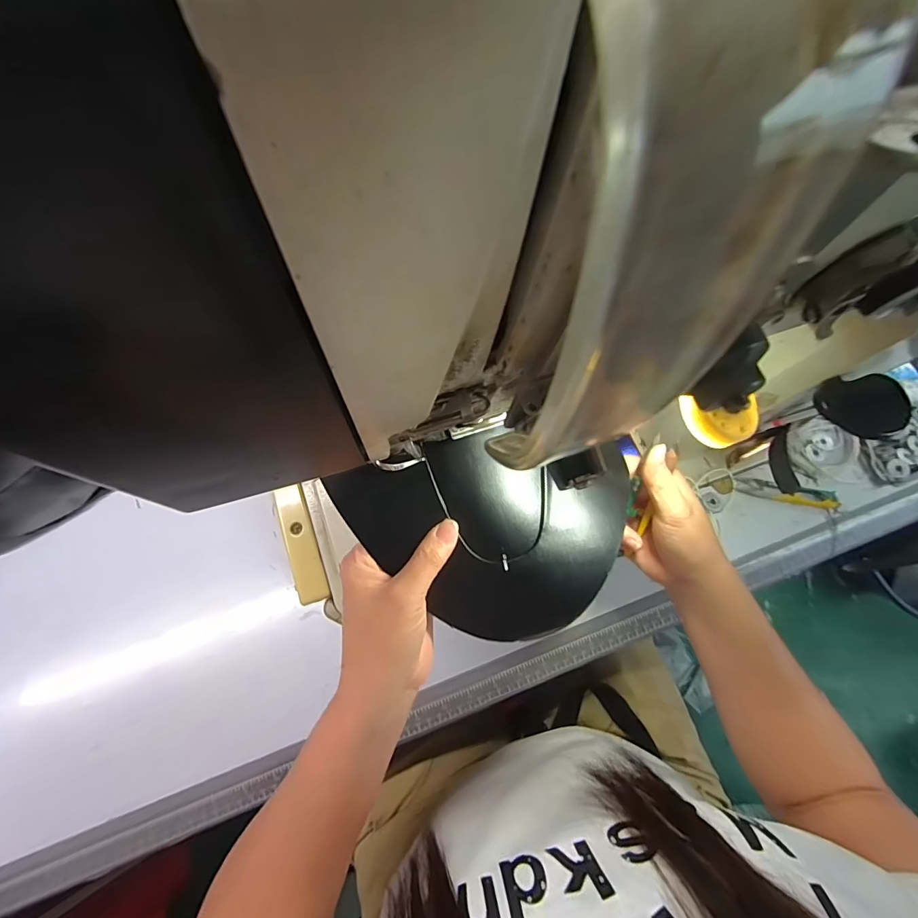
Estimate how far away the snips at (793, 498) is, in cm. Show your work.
Edge pixels: (734, 484), (841, 504)
Real size ≈ 12.0 cm
Size in pixels = √((841 − 734)² + (504 − 484)²) = 109 px
Focal length ≈ 440 px
Distance = focal length × real size / size in pixels = 440 × 12.0 / 109 = 48.4 cm
